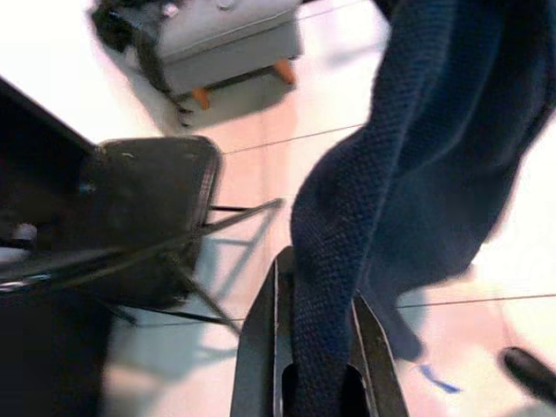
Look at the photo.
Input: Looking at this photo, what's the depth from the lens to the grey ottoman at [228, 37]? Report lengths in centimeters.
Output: roughly 96.6 cm
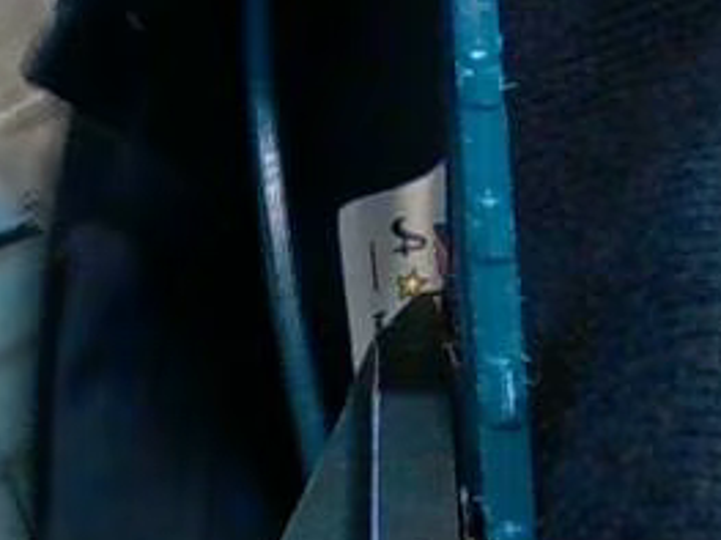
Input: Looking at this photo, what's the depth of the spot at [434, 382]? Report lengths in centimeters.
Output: roughly 8.5 cm
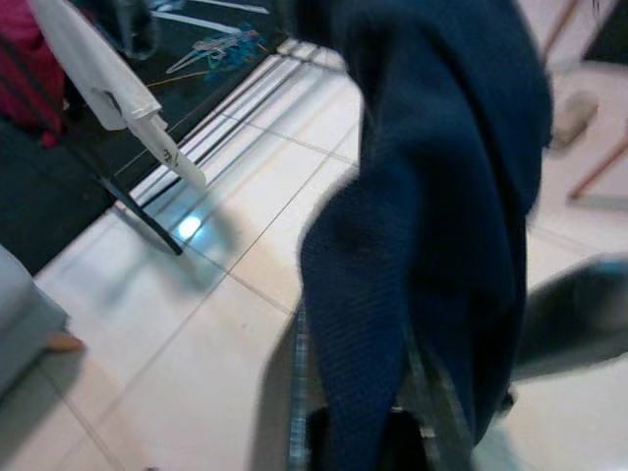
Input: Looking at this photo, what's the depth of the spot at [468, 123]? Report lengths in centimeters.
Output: roughly 7.5 cm
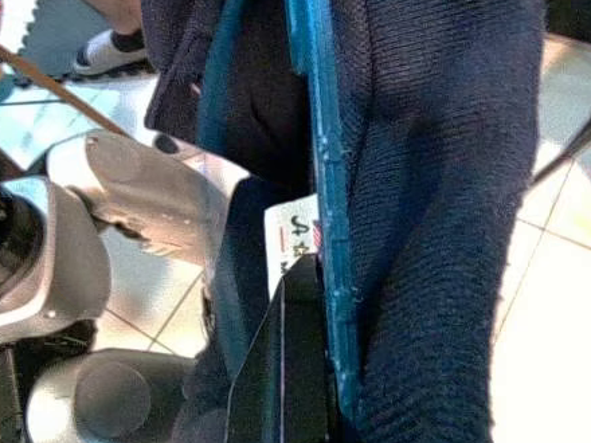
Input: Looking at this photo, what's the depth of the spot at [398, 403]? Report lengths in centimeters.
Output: roughly 7.1 cm
